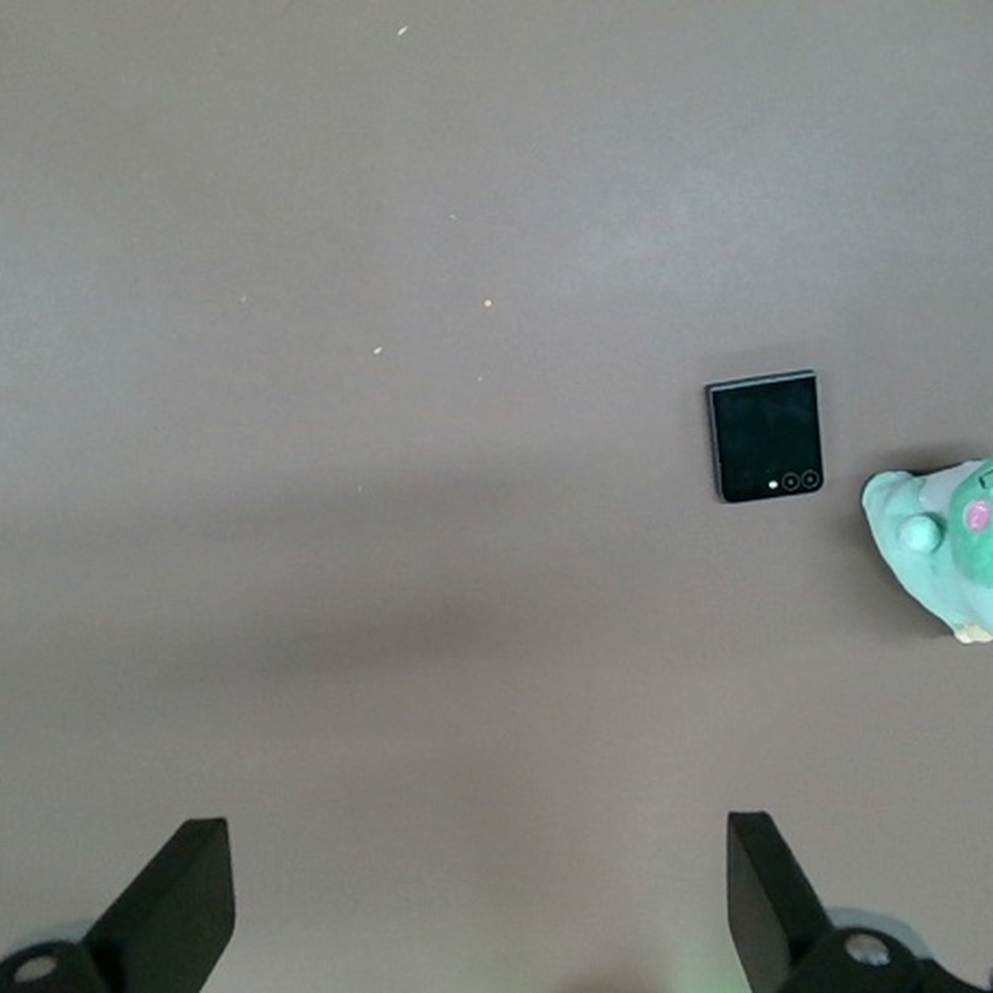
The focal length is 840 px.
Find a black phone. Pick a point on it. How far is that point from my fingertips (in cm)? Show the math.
Where the fingertips would meet: pixel (480, 831), depth ≈ 16.4 cm
Black phone: pixel (763, 418), depth ≈ 57.4 cm
Ahead = object depth - fingertip depth = 57.4 - 16.4 = 41.0 cm
Right of the fingertips ≈ 16.6 cm
Down from the fingertips ≈ -13.3 cm
Straight-line distance = sqrt(ahead^2 + right^2 + down^2) = sqrt(41.0^2 + 16.6^2 + (-13.3)^2) = 46.2 cm
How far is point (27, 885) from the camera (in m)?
0.69
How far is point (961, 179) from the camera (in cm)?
54.2
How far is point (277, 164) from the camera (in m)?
0.56
